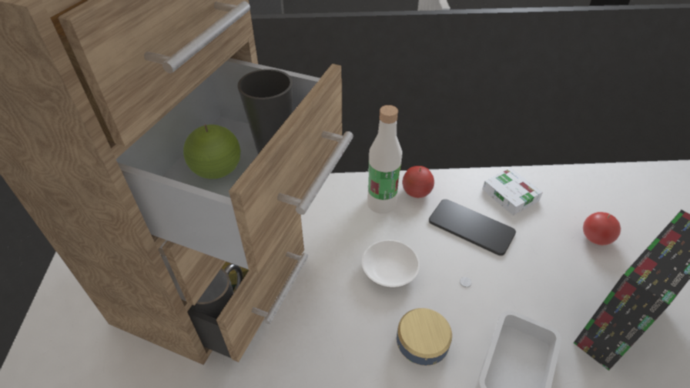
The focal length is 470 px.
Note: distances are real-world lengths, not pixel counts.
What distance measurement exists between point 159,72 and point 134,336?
49.8cm

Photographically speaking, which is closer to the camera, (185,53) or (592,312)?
(185,53)

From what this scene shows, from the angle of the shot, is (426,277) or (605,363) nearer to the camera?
(605,363)

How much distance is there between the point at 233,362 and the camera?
736mm

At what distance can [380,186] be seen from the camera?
0.898m

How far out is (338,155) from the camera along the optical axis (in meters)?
0.537

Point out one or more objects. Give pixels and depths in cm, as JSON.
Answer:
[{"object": "bottle", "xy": [384, 164], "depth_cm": 85.6}, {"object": "can", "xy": [423, 336], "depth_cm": 72.7}, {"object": "phone", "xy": [473, 226], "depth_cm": 91.7}, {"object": "box", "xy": [640, 295], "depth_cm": 61.4}]

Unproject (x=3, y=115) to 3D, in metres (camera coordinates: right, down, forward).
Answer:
(-0.320, -0.074, 0.442)

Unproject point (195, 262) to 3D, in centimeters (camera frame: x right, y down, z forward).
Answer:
(-19.2, 8.7, 60.4)

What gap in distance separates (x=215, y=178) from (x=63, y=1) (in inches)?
11.12

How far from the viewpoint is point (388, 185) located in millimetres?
897

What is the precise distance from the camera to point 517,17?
3.607 ft

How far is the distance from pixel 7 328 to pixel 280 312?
4.229ft

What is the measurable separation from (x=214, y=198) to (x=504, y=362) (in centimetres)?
53.5

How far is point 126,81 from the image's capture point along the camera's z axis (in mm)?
415

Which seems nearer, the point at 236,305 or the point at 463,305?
the point at 236,305

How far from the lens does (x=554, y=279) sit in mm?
842

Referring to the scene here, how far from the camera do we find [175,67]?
416 millimetres
